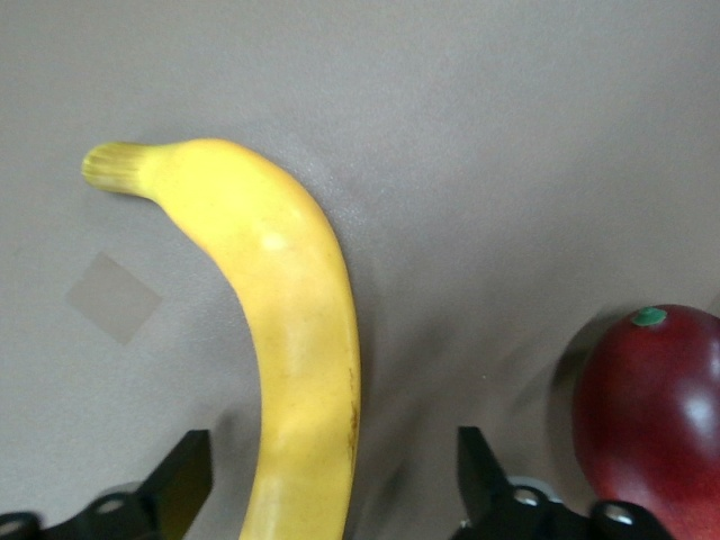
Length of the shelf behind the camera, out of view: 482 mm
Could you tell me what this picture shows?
A yellow banana and a dark red, rounded fruit-like object with a green spot lie on a grey surface, with two black gripper fingers at the bottom edge.
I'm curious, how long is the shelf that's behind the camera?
482 mm
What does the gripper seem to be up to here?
Reaching to grasp fruit
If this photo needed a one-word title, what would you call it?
Fruit
Need depth of the banana seen at (293,338) from the camera. Tell me briefly.
Looks like 12.5 centimetres.
The dark red mango seen at (653,411) and the banana seen at (293,338): distance? Tell me briefly.
Roughly 10.4 centimetres in a straight line.
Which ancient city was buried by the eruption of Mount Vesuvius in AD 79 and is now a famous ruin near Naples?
Pompeii was buried by the eruption of Mount Vesuvius in AD 79.
The spot seen at (506,135) and the dark red mango seen at (653,411): which of them is farther from the lens? Answer in a sentence.
It would be the spot seen at (506,135).
